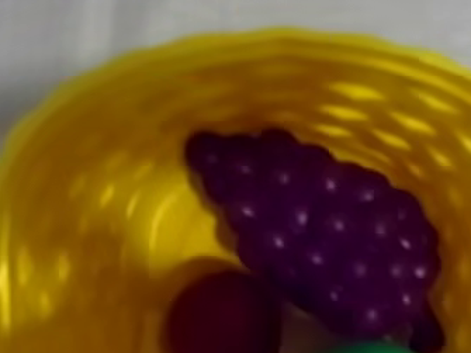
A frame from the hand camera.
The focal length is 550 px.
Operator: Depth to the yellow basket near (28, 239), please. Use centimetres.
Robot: 17.6
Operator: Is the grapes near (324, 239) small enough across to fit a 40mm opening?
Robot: no
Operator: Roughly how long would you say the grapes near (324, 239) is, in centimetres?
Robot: 12.7
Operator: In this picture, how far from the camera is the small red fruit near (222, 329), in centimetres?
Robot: 23.4
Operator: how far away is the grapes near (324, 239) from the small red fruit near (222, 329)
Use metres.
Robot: 0.058
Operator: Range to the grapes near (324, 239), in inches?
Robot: 8.7
